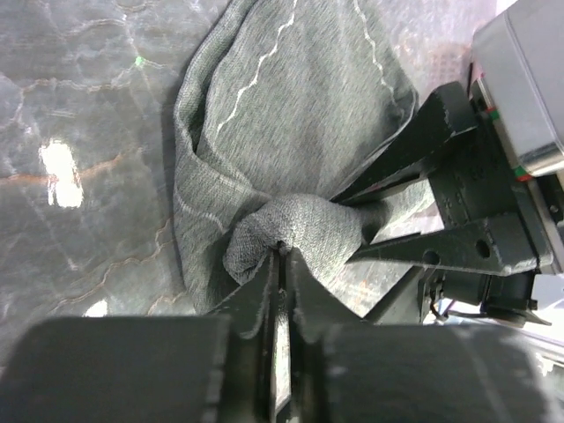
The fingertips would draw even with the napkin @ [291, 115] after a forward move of 9.2 centimetres.
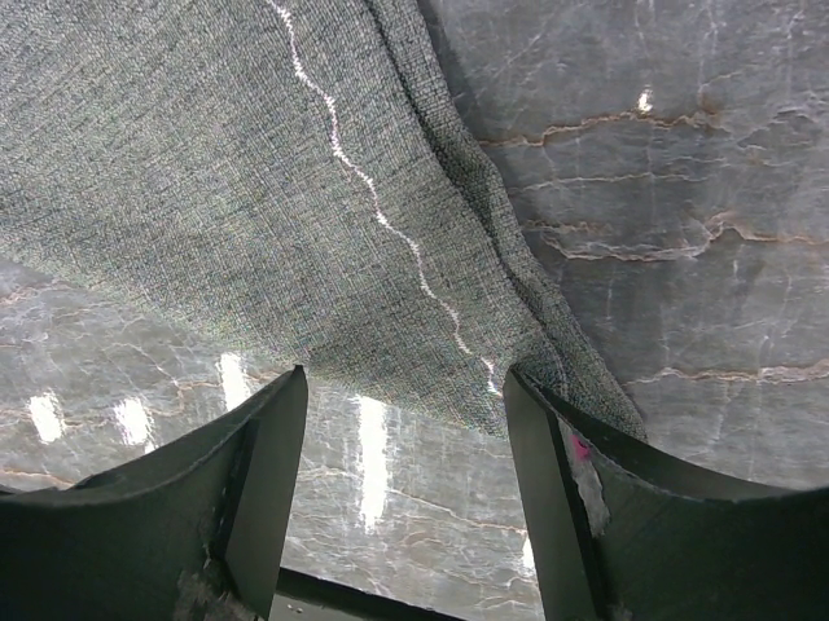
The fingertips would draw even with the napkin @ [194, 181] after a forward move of 4.2 centimetres.
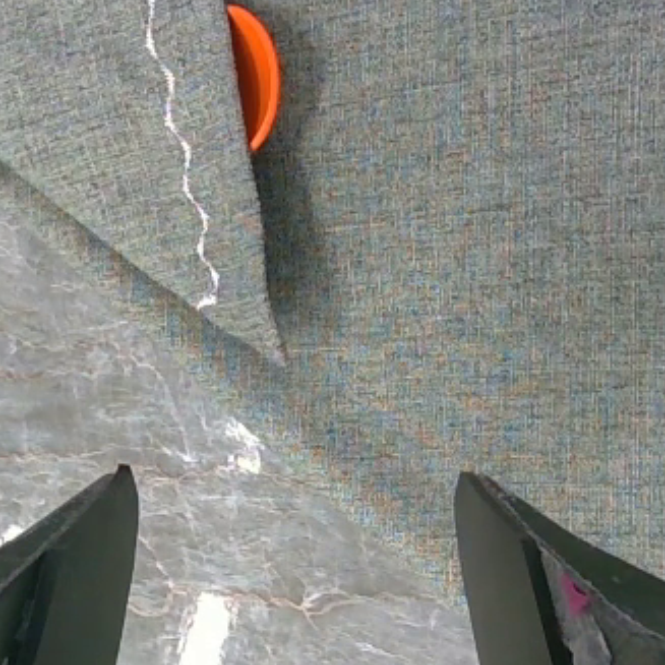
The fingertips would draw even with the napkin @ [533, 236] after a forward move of 9.0 centimetres.
